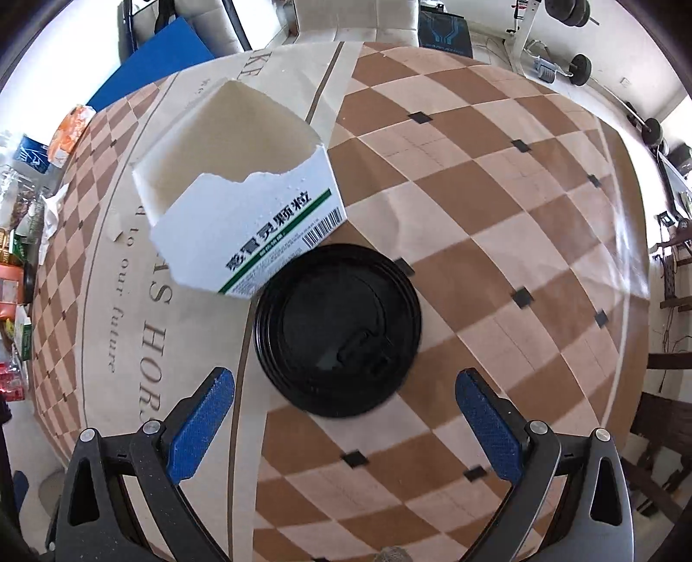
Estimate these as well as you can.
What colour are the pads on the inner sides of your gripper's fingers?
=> The pads on your gripper's fingers are blue.
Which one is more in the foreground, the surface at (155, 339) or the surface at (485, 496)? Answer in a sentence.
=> Looking at the surface at (155, 339) and the surface at (485, 496), the camera sits closer to the surface at (485, 496).
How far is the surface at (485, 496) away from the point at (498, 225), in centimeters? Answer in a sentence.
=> distance from the surface at (485, 496) to the point at (498, 225) is roughly 18.6 centimeters
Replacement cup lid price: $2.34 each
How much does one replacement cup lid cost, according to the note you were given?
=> $2.34
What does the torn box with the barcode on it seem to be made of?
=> Thin cardboard
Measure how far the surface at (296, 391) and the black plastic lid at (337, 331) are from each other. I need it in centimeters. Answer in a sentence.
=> The actual distance between the surface at (296, 391) and the black plastic lid at (337, 331) is close to 4.3 centimeters.
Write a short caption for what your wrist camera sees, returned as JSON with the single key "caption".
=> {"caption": "A round lid and a torn open box on a diamond-patterned tabletop, seen between two gripper fingers"}
